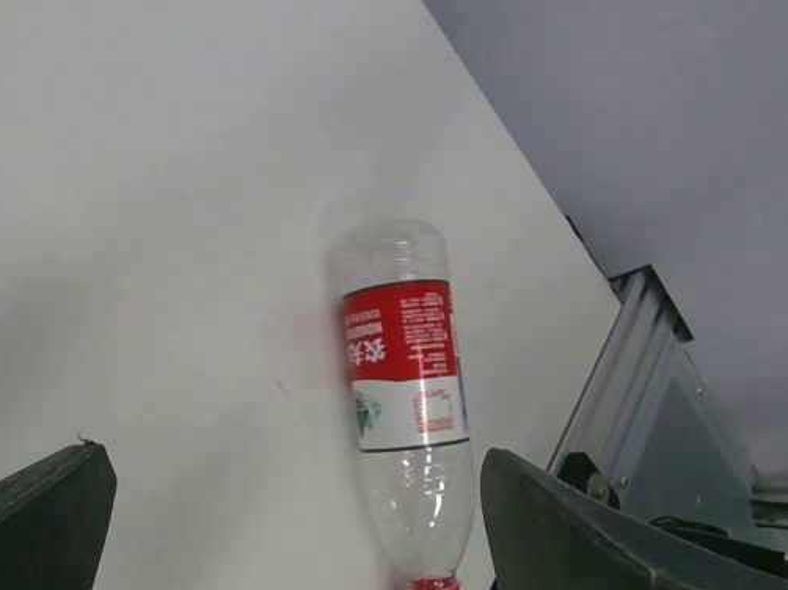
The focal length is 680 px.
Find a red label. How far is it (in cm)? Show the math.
Pixel: (396, 314)
Opposite edges: (346, 338), (451, 326)
Size in the image = sqrt((451 - 346)^2 + (338 - 326)^2) = 106 px
Actual size: about 5.8 cm
Distance from the camera = focal length * actual size / size in the image = 680 * 5.8 / 106 = 37.2 cm
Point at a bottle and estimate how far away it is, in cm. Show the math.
Pixel: (391, 265)
Opposite edges: (357, 429), (464, 415)
Size in the image = sqrt((464 - 357)^2 + (429 - 415)^2) = 108 px
Actual size: about 5.9 cm
Distance from the camera = focal length * actual size / size in the image = 680 * 5.9 / 108 = 37.1 cm
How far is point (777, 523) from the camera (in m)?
0.702
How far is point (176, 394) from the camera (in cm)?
34.7
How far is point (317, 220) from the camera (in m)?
0.412
